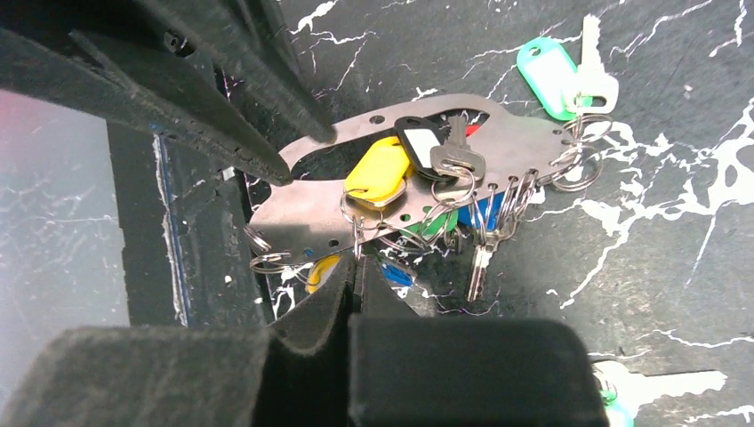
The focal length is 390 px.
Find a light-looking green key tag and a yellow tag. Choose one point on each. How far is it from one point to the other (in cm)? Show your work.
Light-looking green key tag: pixel (545, 64), depth ≈ 19.4 cm
Yellow tag: pixel (372, 181), depth ≈ 15.8 cm
Difference in the image plane ≈ 10.7 cm
Depth difference = 19.4 - 15.8 = 3.6 cm
Distance = √(difference in the image plane² + depth difference²) = √(10.7² + 3.6²) = 11.3 cm
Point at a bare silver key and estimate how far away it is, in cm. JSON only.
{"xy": [451, 155], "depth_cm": 16.3}
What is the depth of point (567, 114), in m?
0.188
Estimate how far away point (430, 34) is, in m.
0.225
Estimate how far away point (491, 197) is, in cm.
16.5
